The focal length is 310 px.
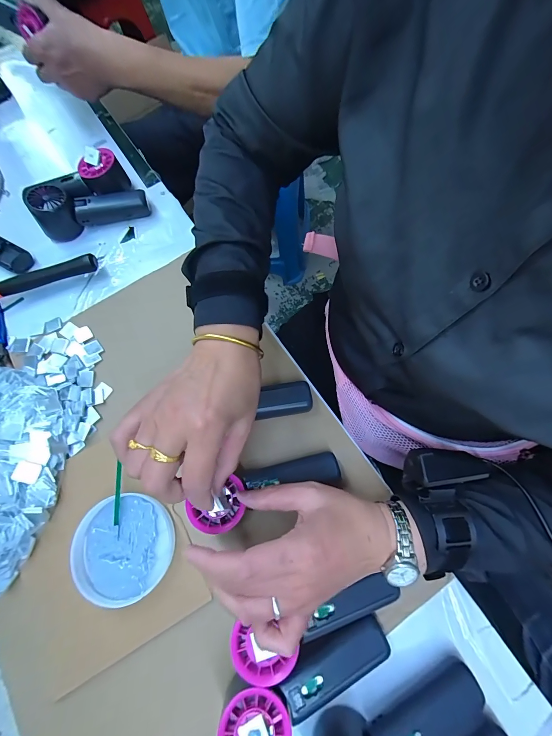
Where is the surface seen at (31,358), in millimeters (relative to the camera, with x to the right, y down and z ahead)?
(-313, -12, 396)

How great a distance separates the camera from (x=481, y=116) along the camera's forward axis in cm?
15.3

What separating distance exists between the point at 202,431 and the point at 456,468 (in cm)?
23.2

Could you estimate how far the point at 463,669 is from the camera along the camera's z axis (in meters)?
0.278

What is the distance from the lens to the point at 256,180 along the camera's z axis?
279 millimetres

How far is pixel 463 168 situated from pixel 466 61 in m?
0.045

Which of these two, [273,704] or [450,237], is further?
[273,704]

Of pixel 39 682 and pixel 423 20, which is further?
pixel 39 682

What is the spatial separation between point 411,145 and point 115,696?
0.506 metres

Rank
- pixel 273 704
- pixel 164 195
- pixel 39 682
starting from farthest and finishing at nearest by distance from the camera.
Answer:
pixel 164 195 > pixel 39 682 > pixel 273 704

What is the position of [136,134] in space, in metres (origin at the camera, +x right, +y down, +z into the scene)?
(-0.295, -0.496, 0.656)

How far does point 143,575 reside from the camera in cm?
31.6

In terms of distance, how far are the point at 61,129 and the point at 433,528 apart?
838mm

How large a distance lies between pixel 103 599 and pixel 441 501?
0.331 meters

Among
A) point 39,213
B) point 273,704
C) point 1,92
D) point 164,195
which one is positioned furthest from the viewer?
point 1,92

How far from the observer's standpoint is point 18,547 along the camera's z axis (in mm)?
324

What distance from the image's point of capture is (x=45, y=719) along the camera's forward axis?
0.901ft

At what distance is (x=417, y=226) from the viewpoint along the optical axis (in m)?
0.192

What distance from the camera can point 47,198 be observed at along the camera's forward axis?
43.4cm

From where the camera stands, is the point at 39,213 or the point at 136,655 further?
the point at 39,213

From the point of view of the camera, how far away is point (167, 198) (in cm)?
48.8

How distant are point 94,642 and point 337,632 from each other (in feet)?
0.780

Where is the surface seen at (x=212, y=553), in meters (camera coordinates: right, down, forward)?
(-0.046, 0.135, 0.225)
